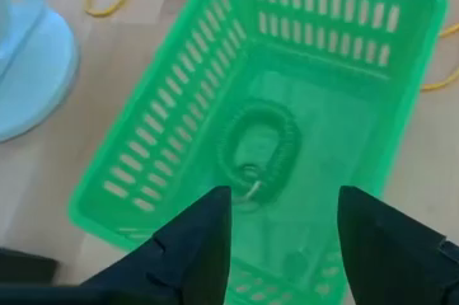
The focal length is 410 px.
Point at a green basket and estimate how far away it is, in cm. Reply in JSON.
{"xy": [168, 123], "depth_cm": 20.5}
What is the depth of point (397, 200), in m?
0.20
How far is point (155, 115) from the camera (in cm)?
19.5
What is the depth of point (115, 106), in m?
0.25
